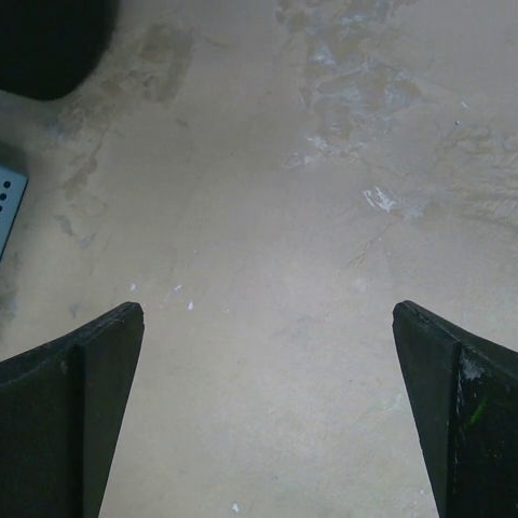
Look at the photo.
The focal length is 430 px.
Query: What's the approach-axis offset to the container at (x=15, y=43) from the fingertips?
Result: 34.9 centimetres
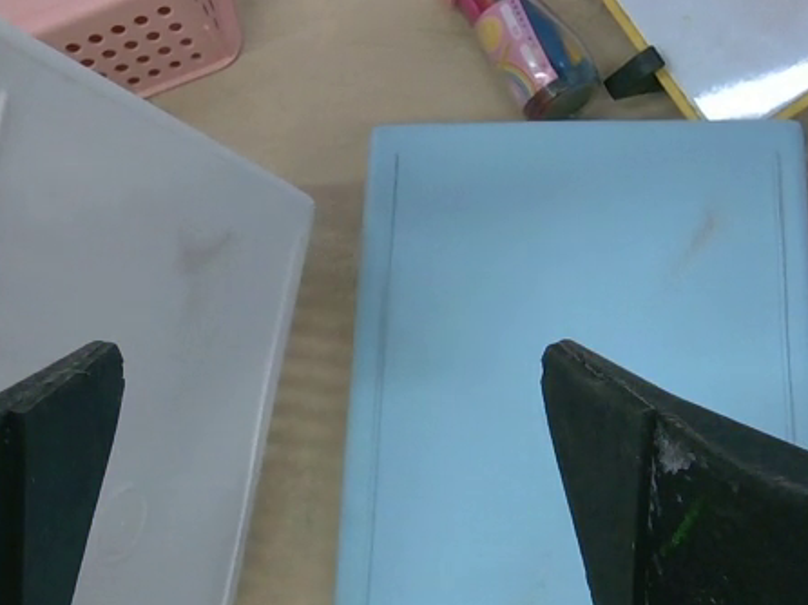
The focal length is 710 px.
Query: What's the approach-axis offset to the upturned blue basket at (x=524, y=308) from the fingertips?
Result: 10.2 centimetres
